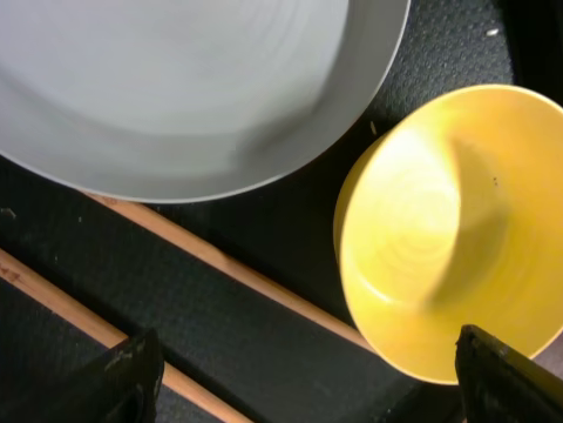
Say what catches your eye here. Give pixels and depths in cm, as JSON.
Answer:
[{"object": "chopstick", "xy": [231, 267], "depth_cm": 17.4}]

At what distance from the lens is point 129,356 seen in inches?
3.25

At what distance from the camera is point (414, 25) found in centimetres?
17.2

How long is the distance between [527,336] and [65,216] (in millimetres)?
204

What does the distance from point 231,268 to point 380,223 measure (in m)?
0.07

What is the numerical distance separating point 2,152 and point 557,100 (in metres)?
0.24

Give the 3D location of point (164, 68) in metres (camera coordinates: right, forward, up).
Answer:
(-0.047, 0.157, 0.057)

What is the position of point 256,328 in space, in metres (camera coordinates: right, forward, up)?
(-0.012, 0.183, -0.056)

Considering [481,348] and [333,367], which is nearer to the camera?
[481,348]

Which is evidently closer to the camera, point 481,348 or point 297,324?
point 481,348

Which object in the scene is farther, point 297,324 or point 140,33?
point 297,324

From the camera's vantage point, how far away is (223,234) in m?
0.17

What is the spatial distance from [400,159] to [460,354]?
10.9cm

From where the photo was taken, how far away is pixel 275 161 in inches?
6.18

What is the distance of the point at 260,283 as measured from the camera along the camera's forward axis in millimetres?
177

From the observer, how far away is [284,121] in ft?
0.55

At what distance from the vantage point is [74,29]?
0.15m

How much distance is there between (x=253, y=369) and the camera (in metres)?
0.19
